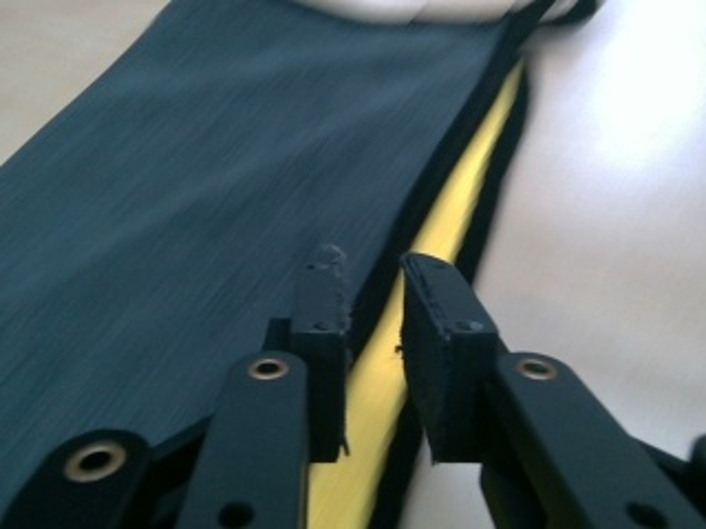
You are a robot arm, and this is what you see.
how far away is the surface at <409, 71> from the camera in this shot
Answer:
21.9 cm.
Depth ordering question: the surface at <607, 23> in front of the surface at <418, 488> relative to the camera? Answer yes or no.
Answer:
No.
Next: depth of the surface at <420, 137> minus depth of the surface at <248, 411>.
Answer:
13.5 cm.
